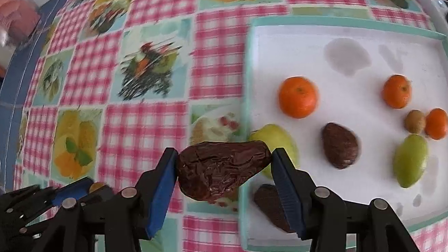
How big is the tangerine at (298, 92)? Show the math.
True size ≈ 3.9 cm
Opposite edges: (298, 76), (298, 118)
Apparent size = 118 - 76 = 42 px
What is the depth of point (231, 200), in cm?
19.0
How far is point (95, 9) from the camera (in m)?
0.346
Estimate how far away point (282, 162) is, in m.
0.100
